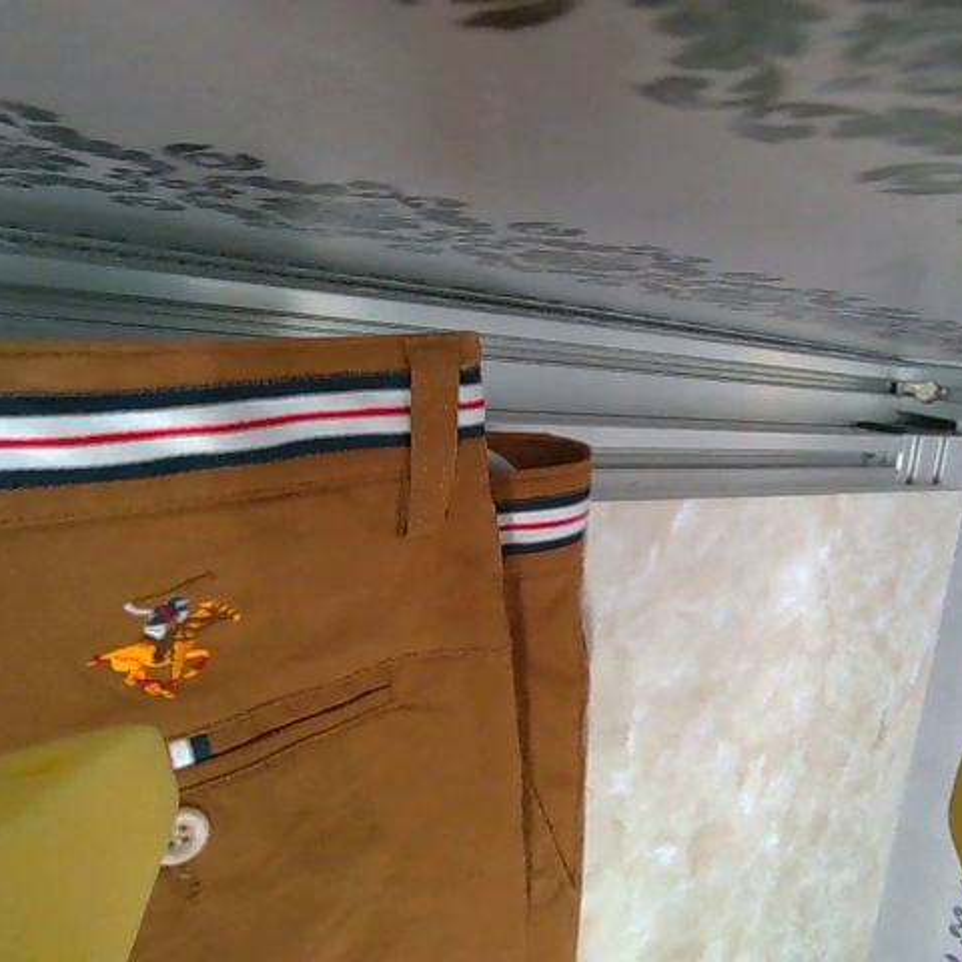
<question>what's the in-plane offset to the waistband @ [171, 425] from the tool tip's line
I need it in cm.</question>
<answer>left by 9.1 cm / up by 0.5 cm</answer>
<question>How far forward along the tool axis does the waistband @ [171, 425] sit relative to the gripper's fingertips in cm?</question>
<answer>around 9.9 cm</answer>
